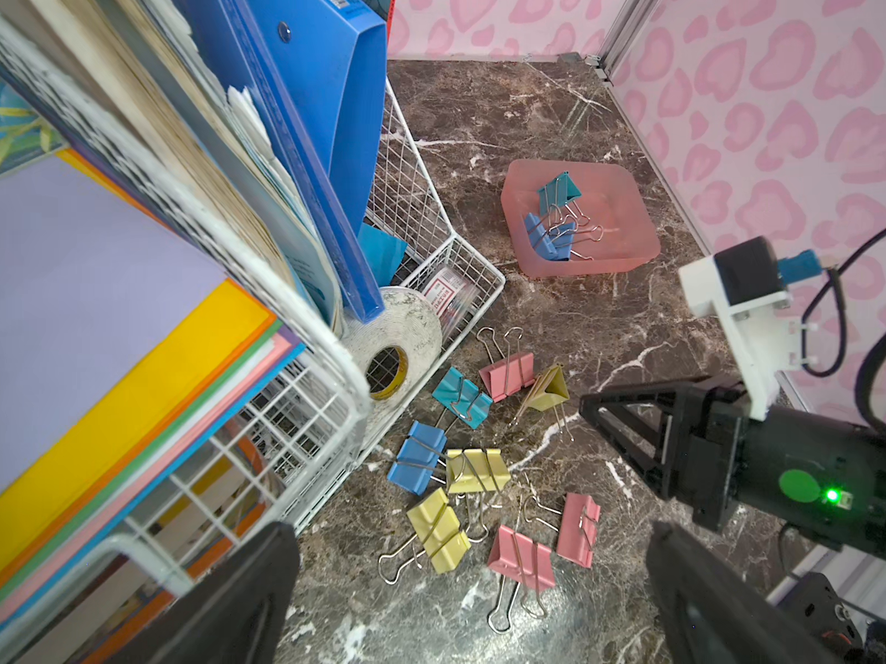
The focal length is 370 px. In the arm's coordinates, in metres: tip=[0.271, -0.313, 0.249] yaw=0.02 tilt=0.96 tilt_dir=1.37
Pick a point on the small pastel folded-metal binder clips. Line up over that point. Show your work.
Small pastel folded-metal binder clips: pixel (477, 471)
Going straight down, the gripper lands at: (385, 532)
Gap right in the image ≈ 0.072 m
Gap up in the image ≈ 0.043 m
Image right, in the arm's axes = (cos(yaw), sin(yaw)) = (cos(0.02), sin(0.02)) = (1.000, 0.020)
Image up, in the arm's axes = (-sin(yaw), cos(yaw)) = (-0.020, 1.000)
Move = gap right * image right + gap up * image up = 0.072 * (1.000, 0.020) + 0.043 * (-0.020, 1.000) = (0.071, 0.044) m
Target = tip + move = (0.271, -0.313) + (0.071, 0.044) = (0.342, -0.269) m
Length of the move = sqrt(0.071^2 + 0.044^2) = 0.084 m
Lined up before the move (within 0.02 m)? 0.084 >= 0.02, so no
